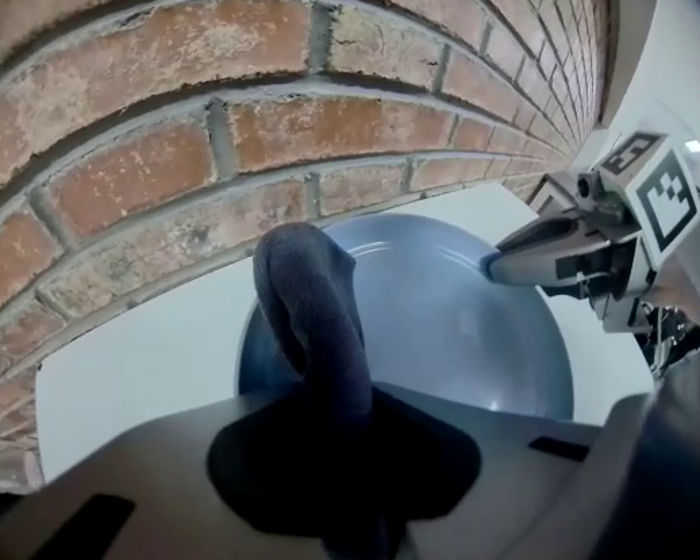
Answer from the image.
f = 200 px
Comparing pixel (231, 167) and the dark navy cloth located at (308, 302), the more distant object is pixel (231, 167).
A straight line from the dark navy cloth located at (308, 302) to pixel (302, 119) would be 0.123 m long.
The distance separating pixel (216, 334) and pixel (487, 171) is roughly 0.492 m.
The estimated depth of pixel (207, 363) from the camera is 0.123 m.
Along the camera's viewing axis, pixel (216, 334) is 0.134 m out.
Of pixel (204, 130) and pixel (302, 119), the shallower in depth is pixel (204, 130).
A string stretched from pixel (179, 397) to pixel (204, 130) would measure 0.176 m.
